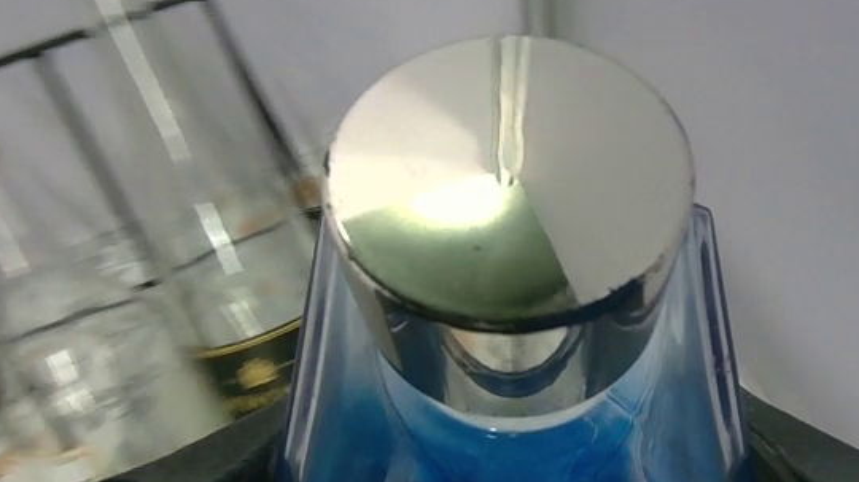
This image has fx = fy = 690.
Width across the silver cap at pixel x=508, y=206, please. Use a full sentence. The span of the silver cap at pixel x=508, y=206 from edge to edge is 1.5 in.
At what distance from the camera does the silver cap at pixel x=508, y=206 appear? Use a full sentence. The silver cap at pixel x=508, y=206 has a depth from the camera of 2.7 in.
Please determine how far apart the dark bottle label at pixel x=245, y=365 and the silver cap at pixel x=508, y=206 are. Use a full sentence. The distance from the dark bottle label at pixel x=245, y=365 to the silver cap at pixel x=508, y=206 is 11.9 in.
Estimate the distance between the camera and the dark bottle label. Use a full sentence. Measured from the camera, the dark bottle label is 13.2 in away.
